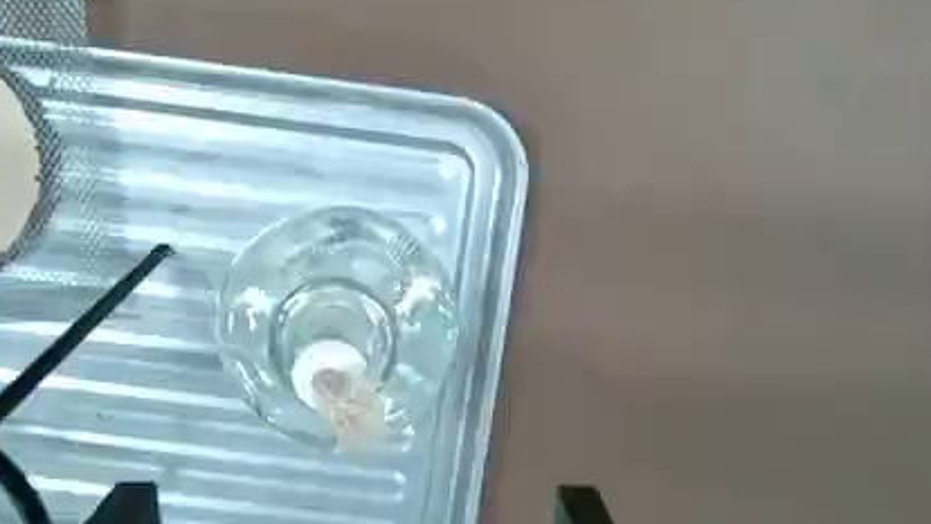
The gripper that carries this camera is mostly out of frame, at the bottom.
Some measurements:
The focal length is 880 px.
sideways and up-down TCP shift to the tray at (x=210, y=151): left 6.5cm / up 5.8cm
the tray at (x=210, y=151) depth value: 31.5cm
